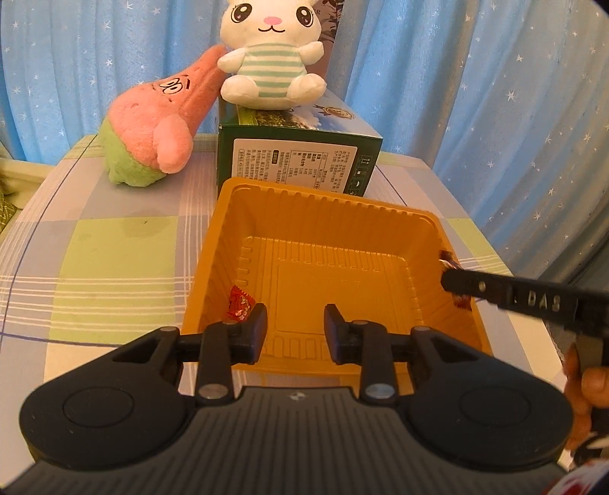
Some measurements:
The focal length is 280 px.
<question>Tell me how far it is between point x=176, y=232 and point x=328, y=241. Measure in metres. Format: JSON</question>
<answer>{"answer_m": 0.190}</answer>
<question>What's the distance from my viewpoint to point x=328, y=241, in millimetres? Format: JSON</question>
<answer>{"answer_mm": 352}</answer>
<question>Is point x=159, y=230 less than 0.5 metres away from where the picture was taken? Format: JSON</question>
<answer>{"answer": true}</answer>
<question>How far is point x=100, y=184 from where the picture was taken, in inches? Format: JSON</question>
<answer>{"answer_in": 14.1}</answer>
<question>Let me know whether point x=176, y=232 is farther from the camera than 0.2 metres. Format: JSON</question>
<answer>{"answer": true}</answer>
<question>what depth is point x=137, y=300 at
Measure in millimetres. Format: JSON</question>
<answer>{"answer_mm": 255}</answer>
